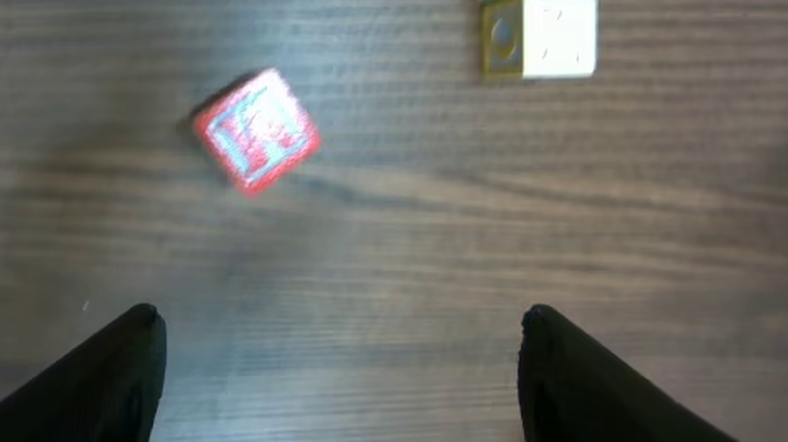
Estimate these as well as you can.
Prompt: Estimate how far from the lens the block at (254, 127) is. No need to be exact.
Response: Depth: 17 centimetres.

Prompt: Planning a pinch grasp on the block at (254, 127): how wide is it? No need to be exact.
Response: Approximately 3 centimetres.

